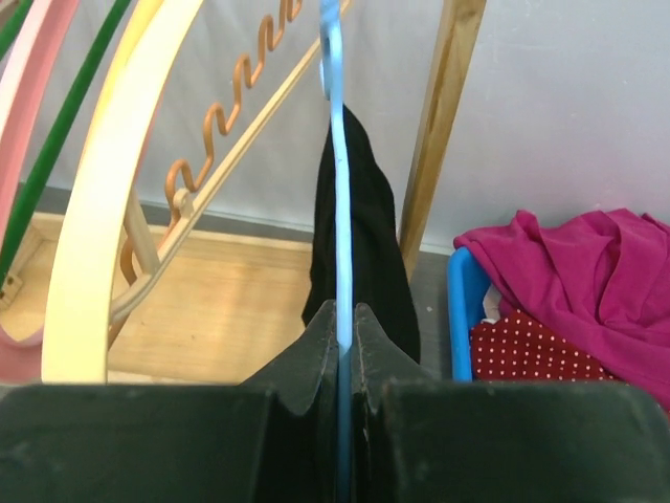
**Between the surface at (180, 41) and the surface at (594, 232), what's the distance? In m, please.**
About 0.531 m.

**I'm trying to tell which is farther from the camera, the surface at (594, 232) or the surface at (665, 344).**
The surface at (594, 232).

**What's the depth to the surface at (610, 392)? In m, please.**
About 0.033 m.

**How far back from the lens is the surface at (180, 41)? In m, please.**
About 0.162 m.

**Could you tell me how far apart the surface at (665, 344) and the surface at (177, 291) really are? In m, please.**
About 0.596 m.

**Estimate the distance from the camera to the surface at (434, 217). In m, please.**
About 0.683 m.

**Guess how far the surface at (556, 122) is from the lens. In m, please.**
About 0.529 m.

